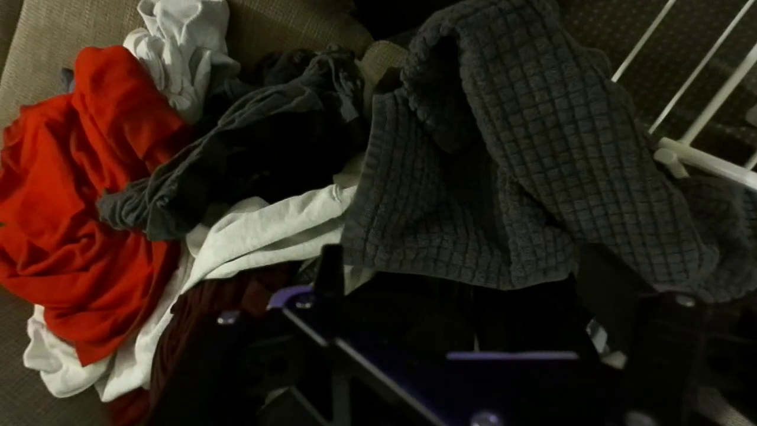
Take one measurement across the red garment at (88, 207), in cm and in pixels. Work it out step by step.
Real span ~ 36.3 cm
Edges: (76, 349), (102, 49)
Span in pixels = sqrt((102 - 76)**2 + (349 - 49)**2) = 301 px
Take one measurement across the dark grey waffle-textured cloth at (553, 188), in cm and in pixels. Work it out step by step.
Real span ~ 22.6 cm
Edges: (548, 280), (563, 28)
Span in pixels = sqrt((563 - 548)**2 + (280 - 28)**2) = 252 px
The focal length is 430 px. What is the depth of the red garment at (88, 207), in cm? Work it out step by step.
Distance from the camera = focal length * real span / span in pixels = 430 * 36.3 / 301 = 51.9 cm
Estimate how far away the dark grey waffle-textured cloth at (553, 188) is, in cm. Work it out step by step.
Distance from the camera = focal length * real span / span in pixels = 430 * 22.6 / 252 = 38.6 cm
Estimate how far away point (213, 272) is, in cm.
40.6
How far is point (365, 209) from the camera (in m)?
0.409
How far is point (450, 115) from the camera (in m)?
0.451
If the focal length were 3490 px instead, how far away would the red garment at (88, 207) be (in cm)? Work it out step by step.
Distance from the camera = focal length * real span / span in pixels = 3490 * 36.3 / 301 = 420.9 cm
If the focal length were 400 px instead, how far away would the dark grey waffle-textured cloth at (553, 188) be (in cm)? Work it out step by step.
Distance from the camera = focal length * real span / span in pixels = 400 * 22.6 / 252 = 35.9 cm
